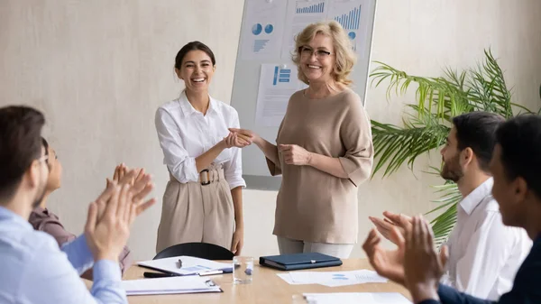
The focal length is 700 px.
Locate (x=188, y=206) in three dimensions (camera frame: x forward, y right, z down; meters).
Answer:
(3.86, -0.45, 0.30)

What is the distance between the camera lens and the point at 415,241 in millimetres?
1646

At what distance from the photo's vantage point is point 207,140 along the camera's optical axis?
3992 millimetres

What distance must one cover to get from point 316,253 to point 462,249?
79cm

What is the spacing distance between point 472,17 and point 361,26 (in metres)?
1.72

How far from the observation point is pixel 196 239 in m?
3.87

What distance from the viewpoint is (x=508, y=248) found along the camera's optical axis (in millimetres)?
2467

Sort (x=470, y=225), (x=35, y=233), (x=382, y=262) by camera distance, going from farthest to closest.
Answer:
(x=470, y=225), (x=382, y=262), (x=35, y=233)

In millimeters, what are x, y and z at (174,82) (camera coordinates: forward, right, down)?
(5629, -767, -554)

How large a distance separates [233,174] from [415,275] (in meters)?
2.51

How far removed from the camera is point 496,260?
2.44 meters

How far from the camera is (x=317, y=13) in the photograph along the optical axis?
4523 mm

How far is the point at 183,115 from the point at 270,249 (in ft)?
6.80

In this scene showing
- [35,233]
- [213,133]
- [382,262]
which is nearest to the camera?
[35,233]

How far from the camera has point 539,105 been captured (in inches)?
223

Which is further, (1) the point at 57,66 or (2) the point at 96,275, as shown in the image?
(1) the point at 57,66

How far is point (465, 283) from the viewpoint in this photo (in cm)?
244

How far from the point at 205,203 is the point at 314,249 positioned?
0.74 metres

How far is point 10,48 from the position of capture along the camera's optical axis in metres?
5.54

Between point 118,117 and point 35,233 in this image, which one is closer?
point 35,233

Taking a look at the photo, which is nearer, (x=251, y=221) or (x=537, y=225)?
(x=537, y=225)

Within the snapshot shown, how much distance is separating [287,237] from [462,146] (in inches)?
44.5

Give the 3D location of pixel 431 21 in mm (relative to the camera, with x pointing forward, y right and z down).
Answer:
(5664, 1293, -1051)
